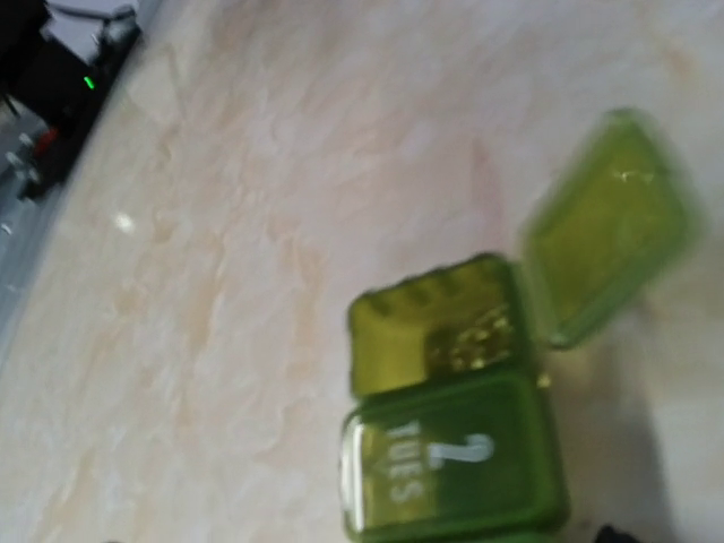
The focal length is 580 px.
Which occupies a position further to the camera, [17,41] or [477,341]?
[17,41]

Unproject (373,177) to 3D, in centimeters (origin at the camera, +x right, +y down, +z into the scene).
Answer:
(0.6, -3.2, 19.2)

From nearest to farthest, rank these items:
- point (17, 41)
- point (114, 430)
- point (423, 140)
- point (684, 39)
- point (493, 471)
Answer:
point (493, 471) → point (684, 39) → point (423, 140) → point (114, 430) → point (17, 41)

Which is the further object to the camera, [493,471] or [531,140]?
[531,140]

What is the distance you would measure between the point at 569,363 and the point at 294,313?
0.293ft

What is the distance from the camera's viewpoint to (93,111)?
1.430 ft

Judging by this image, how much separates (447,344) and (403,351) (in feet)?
0.033

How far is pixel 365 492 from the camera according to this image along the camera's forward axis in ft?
0.337

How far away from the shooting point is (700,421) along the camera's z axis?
0.325 feet

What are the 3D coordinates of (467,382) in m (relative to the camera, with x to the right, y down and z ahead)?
(0.020, 0.020, 0.104)

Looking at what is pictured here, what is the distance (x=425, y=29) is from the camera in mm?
221

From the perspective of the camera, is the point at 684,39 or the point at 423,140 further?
the point at 423,140

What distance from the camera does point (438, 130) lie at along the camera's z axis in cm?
18.5

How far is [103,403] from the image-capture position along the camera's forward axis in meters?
0.221

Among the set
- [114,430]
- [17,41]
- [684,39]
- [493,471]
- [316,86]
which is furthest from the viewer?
[17,41]

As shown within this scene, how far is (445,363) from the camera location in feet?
0.360

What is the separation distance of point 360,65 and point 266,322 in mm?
119

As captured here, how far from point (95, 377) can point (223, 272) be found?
0.262 ft

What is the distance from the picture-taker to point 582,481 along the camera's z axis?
0.107 m

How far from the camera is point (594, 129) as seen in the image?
148 mm

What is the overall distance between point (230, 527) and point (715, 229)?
0.145 metres

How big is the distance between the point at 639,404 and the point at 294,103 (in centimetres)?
19.5

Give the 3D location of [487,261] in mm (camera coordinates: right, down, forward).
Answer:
(27, -2, 118)
